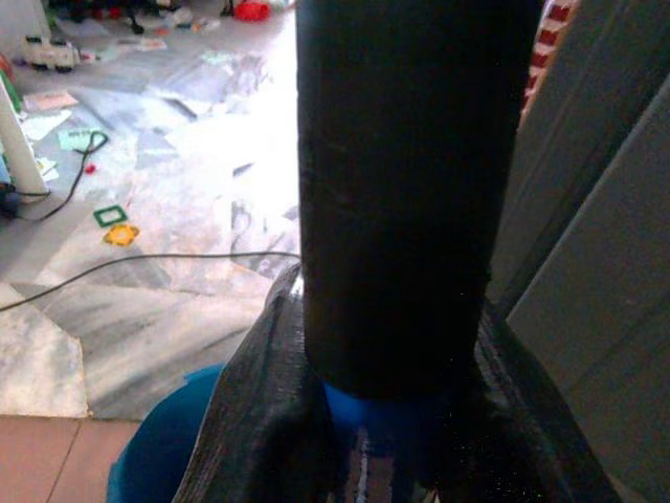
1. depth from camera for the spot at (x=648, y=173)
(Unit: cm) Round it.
43 centimetres
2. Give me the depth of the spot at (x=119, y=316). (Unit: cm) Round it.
92 centimetres
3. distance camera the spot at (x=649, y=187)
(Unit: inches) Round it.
17 inches
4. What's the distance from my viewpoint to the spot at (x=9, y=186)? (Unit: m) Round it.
1.10 metres
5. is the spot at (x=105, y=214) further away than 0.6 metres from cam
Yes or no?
Yes
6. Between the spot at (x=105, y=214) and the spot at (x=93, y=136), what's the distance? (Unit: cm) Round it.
42 centimetres
